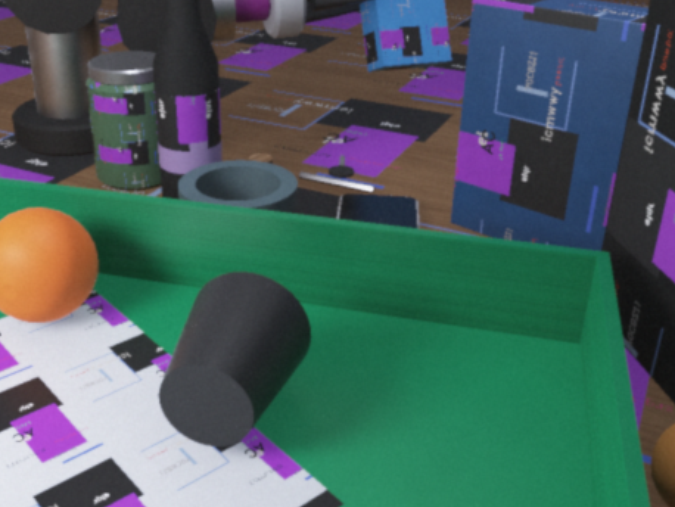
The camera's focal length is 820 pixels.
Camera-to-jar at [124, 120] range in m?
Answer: 0.771 m.
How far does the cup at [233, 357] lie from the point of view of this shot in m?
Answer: 0.455 m.
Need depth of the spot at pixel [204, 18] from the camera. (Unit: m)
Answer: 0.834 m.
